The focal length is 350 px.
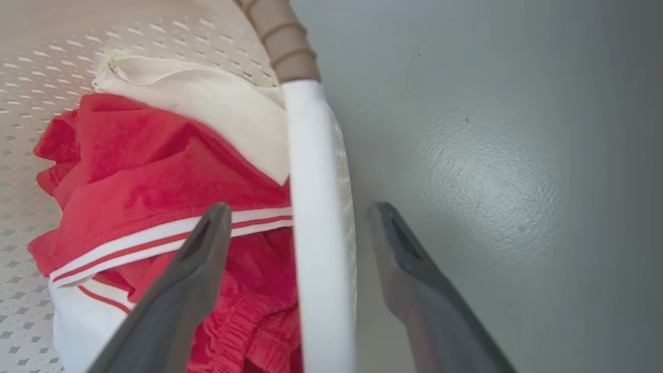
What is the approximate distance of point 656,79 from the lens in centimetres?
18.0

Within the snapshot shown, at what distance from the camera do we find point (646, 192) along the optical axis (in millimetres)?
187

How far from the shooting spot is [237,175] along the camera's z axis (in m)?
0.177

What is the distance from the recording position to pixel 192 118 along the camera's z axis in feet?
0.584

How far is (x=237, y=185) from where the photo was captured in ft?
0.571

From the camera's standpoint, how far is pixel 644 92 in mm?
187

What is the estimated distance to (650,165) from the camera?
7.39 inches

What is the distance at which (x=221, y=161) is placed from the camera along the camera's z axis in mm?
179
